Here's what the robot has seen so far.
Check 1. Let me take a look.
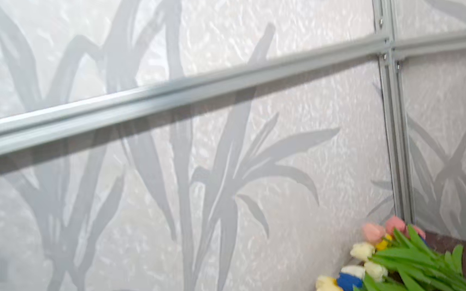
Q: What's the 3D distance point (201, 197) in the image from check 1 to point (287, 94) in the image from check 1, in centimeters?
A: 21.8
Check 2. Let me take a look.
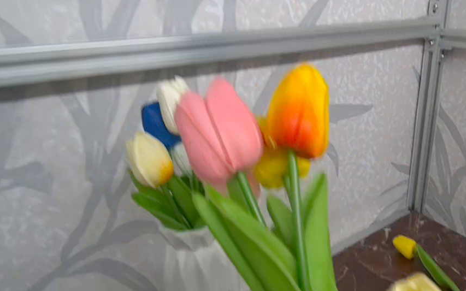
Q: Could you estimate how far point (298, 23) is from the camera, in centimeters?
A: 57.1
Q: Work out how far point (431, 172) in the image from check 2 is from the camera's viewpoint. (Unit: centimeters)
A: 78.2
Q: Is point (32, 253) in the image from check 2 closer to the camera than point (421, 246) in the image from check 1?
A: Yes
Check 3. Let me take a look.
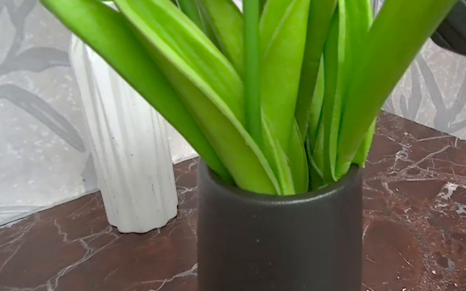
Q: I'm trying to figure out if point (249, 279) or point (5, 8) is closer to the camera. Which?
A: point (249, 279)
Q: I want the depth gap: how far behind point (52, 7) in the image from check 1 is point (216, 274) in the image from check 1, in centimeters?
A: 12.0
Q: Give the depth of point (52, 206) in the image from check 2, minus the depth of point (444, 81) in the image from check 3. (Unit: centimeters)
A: -21.5
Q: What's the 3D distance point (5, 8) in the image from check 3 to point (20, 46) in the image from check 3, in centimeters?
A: 4.0
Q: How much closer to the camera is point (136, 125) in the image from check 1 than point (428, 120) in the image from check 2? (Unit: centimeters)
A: 24.0
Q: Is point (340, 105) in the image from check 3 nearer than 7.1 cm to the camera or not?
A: No
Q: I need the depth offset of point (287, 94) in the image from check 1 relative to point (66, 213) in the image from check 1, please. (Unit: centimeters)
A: 15.7
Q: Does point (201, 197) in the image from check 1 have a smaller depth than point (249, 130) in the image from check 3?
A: No
